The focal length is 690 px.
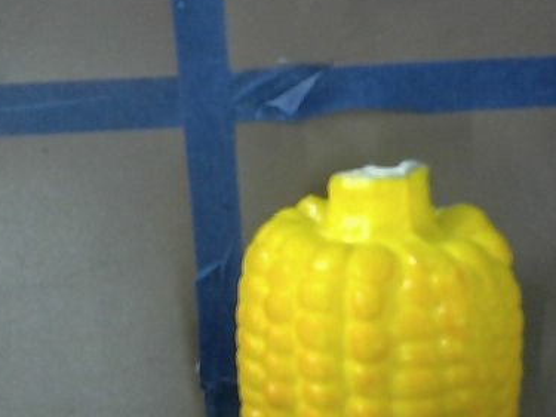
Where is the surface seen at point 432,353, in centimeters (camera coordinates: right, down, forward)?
(2.3, 2.2, 10.3)

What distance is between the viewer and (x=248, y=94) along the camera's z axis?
0.458ft

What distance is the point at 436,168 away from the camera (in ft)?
0.47

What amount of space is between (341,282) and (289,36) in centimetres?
5.6

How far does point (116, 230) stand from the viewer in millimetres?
146

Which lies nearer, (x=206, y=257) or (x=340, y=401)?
(x=340, y=401)

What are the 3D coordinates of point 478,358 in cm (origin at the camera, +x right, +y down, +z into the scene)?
(3.1, 2.3, 10.5)

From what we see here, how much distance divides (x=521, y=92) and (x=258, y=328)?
0.07m

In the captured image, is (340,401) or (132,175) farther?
(132,175)

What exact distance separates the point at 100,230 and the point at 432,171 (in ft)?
0.23

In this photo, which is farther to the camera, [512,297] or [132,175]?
[132,175]

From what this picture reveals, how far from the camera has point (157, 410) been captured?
6.11 inches

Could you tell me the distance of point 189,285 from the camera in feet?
0.49

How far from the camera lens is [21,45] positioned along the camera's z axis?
0.14 metres

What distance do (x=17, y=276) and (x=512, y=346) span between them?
0.331 feet

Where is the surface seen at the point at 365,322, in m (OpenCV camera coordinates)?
(0.013, 0.017, 0.103)

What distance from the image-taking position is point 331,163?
14.3 cm

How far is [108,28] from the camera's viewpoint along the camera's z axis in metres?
0.14

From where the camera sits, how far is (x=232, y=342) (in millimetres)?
151

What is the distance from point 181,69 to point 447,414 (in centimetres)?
8.2

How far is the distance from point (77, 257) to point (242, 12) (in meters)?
0.06
